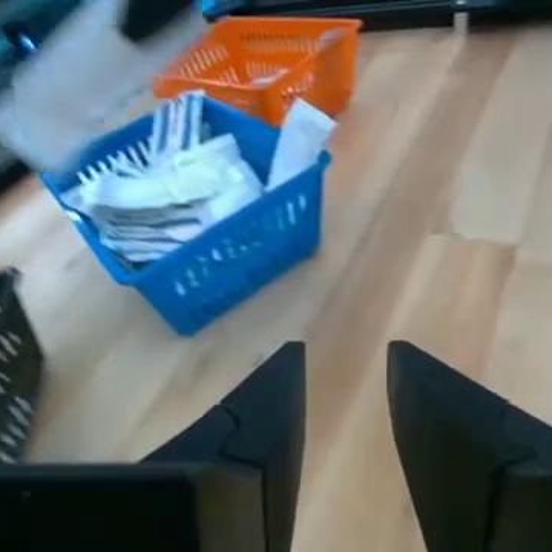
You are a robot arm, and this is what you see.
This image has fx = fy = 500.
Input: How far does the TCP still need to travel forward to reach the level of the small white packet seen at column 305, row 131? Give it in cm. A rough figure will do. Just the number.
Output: 16
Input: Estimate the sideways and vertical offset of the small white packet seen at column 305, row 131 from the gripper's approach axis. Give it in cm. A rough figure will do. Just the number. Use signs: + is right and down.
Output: -1, -4
